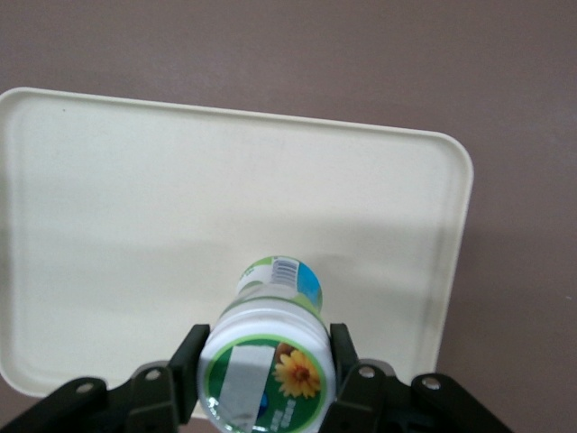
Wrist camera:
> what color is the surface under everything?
plain brown
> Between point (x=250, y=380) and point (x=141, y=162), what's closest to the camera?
point (x=250, y=380)
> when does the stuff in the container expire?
can't tell from the photo
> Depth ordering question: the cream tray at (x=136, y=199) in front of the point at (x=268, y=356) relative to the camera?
no
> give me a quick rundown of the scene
A black two-finger gripper is holding a white plastic container with a green label and an orange-yellow flower on its lid. Behind it is an otherwise empty cream tray with rounded corners, lying on a plain brown surface.
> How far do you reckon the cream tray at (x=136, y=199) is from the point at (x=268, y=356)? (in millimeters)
217 mm
